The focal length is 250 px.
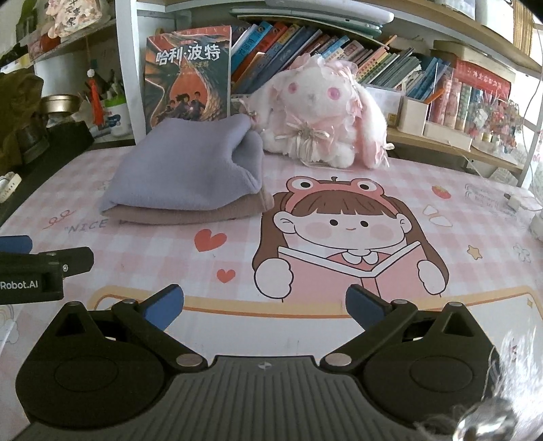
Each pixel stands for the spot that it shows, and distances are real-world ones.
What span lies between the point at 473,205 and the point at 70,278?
0.578 meters

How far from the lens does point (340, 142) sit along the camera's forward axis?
355mm

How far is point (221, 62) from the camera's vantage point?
1.192ft

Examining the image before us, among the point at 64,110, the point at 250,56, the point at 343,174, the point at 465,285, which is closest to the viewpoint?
the point at 465,285

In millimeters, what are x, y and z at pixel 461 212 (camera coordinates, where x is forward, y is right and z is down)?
(300, 305, -21)

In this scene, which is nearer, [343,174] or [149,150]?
[149,150]

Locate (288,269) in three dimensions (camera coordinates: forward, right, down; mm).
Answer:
(230, 24, 40)

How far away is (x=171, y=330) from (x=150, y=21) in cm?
61.9

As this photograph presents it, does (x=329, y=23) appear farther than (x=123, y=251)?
Yes

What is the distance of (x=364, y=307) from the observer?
0.101m

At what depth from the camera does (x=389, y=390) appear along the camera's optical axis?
0.137ft

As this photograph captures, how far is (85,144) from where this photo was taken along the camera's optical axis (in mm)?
506

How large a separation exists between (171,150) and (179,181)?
0.078 metres

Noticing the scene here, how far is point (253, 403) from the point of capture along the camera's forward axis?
0.043 m

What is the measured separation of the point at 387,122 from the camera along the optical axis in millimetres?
453

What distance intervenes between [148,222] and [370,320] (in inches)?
9.84

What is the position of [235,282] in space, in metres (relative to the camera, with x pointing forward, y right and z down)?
(0.219, -0.024, 0.049)

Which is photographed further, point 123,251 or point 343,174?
point 343,174

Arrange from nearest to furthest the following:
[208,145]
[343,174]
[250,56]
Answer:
[208,145]
[343,174]
[250,56]

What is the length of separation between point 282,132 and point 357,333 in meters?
0.313

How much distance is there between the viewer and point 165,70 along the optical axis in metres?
0.373

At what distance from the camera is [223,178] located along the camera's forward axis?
24.0cm

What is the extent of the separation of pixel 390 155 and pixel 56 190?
660 millimetres
